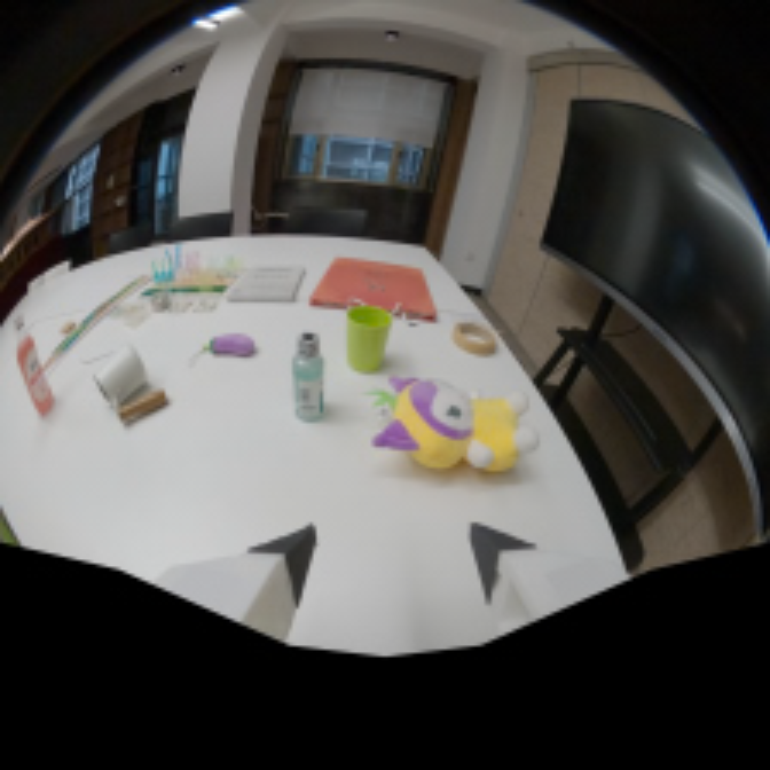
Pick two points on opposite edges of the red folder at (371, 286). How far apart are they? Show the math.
True size ≈ 29.2 cm
Opposite edges: (320, 280), (429, 294)
Size in the image = √((429 - 320)² + (294 - 280)²) = 110 px
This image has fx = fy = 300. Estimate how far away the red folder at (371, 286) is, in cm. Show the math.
Depth = focal length × true size / size in the image = 300 × 29.2 / 110 = 79.6 cm
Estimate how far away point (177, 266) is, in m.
0.710
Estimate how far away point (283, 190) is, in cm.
380.9
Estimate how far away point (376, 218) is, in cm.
431.0
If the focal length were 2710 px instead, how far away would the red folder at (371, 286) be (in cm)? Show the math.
Depth = focal length × true size / size in the image = 2710 × 29.2 / 110 = 719.4 cm
